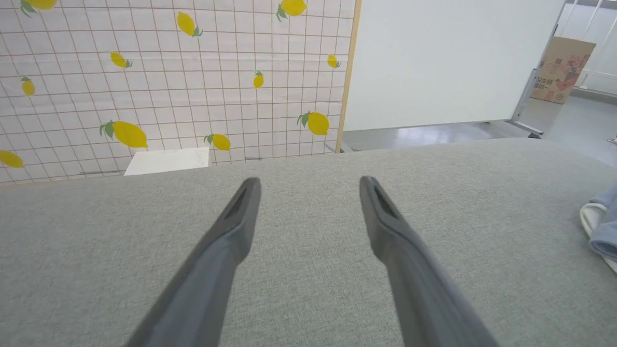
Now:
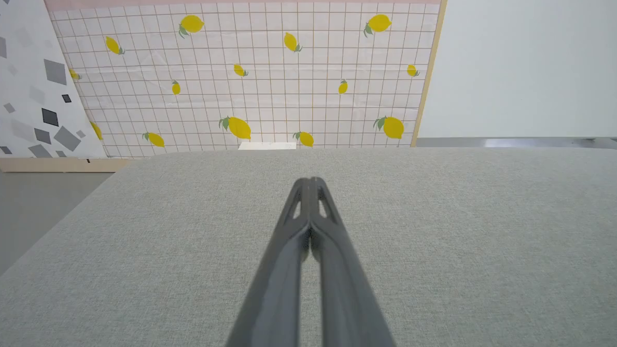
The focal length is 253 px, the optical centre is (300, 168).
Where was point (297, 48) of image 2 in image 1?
[196, 32]
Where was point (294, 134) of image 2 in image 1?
[206, 137]
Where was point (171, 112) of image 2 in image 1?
[27, 120]
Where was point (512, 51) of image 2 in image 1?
[422, 42]
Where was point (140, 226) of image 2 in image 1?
out of view
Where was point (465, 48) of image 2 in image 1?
[381, 38]
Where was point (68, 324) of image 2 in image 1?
out of view
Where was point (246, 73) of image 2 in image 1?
[129, 63]
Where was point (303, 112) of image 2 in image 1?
[213, 111]
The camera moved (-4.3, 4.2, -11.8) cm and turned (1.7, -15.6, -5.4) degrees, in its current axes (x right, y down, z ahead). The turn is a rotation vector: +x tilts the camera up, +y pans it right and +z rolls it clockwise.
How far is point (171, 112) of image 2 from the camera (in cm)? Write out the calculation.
In image 1: (27, 120)
Lens distortion: too large to triangulate
Estimated depth ≈ 96.6 cm
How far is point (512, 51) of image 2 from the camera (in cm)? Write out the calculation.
In image 1: (422, 42)
Lens distortion: too large to triangulate
Estimated depth ≈ 99.0 cm
